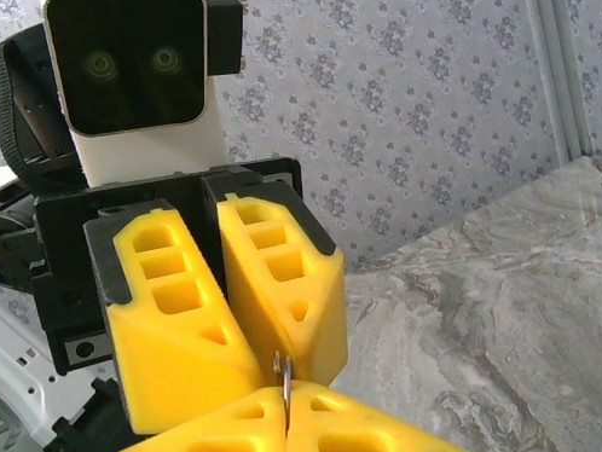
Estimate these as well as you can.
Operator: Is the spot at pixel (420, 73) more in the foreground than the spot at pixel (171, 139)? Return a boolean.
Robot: false
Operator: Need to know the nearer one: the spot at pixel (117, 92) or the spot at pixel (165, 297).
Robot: the spot at pixel (165, 297)
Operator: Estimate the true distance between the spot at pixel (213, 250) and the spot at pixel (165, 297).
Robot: 0.048 meters
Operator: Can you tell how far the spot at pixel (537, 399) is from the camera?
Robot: 0.422 meters
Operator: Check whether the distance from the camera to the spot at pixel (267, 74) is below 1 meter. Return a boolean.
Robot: true
